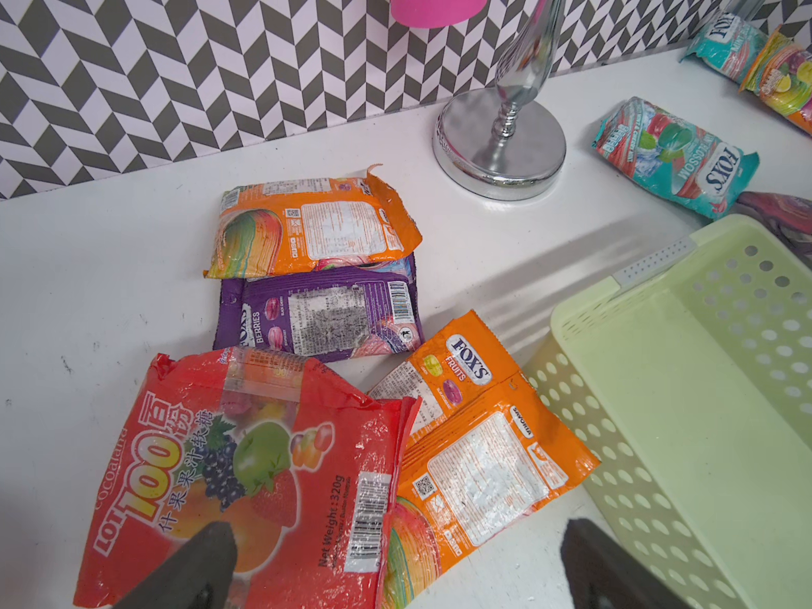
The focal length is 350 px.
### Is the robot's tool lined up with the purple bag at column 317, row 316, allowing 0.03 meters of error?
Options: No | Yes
No

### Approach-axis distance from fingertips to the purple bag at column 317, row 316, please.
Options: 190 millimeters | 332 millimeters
190 millimeters

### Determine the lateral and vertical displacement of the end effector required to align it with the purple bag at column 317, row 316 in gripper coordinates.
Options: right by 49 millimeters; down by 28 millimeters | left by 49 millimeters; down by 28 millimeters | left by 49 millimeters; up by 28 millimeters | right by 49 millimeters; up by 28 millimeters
left by 49 millimeters; down by 28 millimeters

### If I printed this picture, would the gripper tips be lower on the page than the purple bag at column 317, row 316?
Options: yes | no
yes

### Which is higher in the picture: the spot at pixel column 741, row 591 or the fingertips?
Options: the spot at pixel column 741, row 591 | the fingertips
the fingertips

